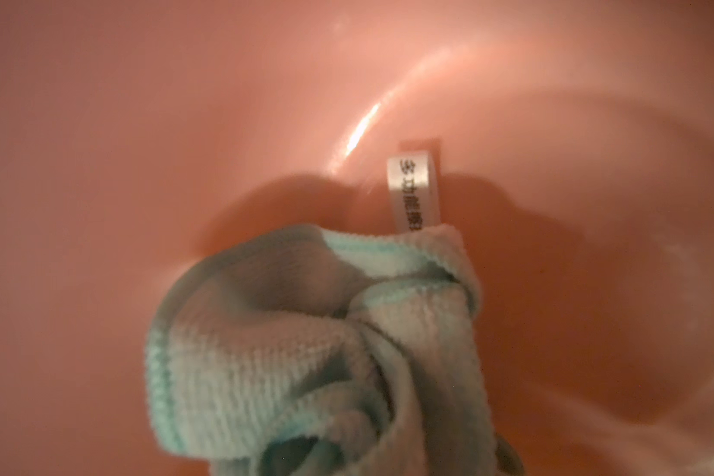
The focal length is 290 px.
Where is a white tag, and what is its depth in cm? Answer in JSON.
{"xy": [413, 192], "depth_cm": 7.9}
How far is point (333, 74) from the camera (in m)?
0.073
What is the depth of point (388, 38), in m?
0.068
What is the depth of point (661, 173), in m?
0.066
